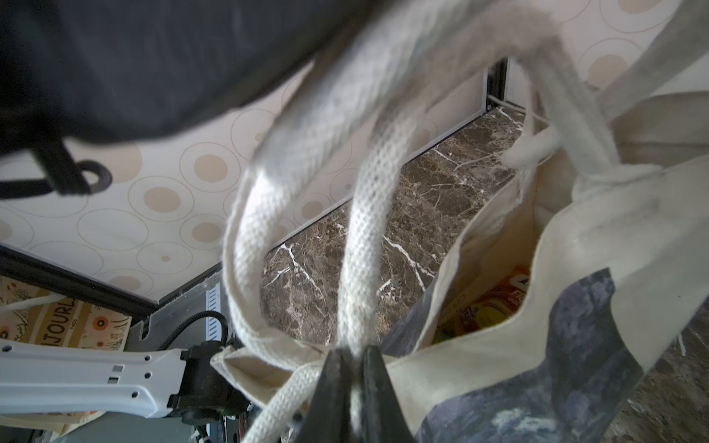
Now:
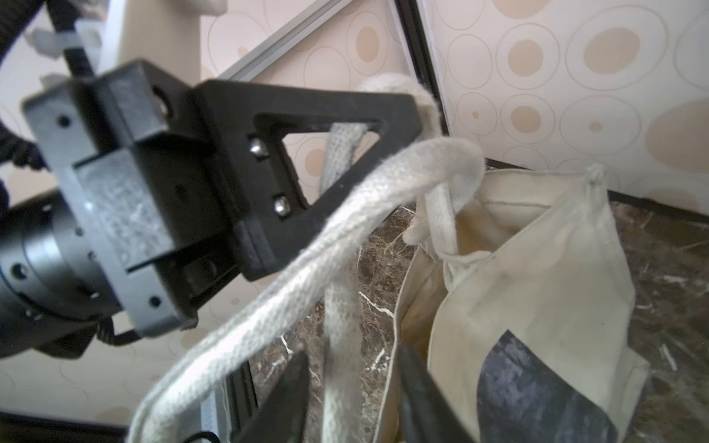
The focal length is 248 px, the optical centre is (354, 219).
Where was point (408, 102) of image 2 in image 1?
moved
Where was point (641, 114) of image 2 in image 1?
out of view
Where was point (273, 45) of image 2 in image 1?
out of view
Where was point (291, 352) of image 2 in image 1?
[298, 265]
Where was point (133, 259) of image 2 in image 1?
moved
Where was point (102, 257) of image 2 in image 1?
moved
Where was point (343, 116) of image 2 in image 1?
moved
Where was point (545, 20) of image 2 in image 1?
out of view
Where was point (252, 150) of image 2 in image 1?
moved
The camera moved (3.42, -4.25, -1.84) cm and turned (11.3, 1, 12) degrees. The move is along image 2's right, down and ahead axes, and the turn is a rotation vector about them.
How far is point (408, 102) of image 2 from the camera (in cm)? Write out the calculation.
Match in image 1: it moved, so can't triangulate
Depth by eye ≈ 9.7 cm
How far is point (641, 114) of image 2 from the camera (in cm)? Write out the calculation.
Match in image 1: out of view, so can't triangulate
Depth by eye ≈ 35.5 cm
